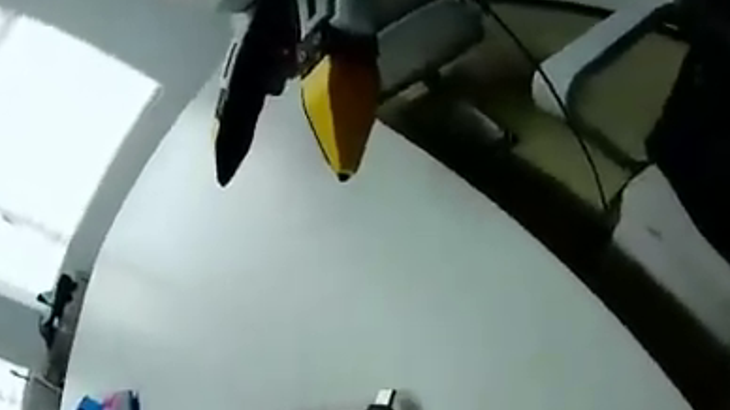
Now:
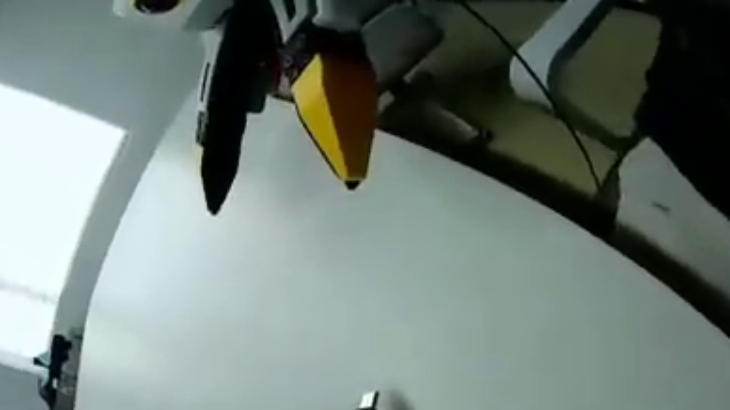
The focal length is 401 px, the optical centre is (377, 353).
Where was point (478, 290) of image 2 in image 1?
[434, 281]
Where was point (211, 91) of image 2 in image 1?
[234, 70]
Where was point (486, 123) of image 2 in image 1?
[512, 126]
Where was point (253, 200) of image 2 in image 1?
[270, 174]
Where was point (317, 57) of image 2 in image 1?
[326, 57]
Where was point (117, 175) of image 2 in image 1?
[145, 127]
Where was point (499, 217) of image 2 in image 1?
[465, 219]
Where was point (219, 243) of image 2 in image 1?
[230, 211]
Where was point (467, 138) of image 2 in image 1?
[493, 138]
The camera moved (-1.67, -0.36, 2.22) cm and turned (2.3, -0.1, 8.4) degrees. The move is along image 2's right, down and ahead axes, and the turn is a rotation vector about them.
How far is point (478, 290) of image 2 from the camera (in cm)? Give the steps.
Same point in image 1: (434, 281)
Lens distortion: small
Without the rotation = (434, 281) rotated by (-2.3, 0.1, -8.4) degrees = (424, 290)
Disparity in x = 424 - 478 = -54 px
Pixels from centre = 424 - 377 = 47 px
Depth = (focal length · move right - pixels from centre · move ahead) / disparity = (401 · (-1.67) - 47 · 2.22) / (-54) = (-669.67 - 104.34) / (-54) = -774.01 / (-54) = 14.3 cm
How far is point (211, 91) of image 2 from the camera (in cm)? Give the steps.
Same point in image 1: (234, 70)
Lens distortion: too large to triangulate
Depth by eye ≈ 18.2 cm
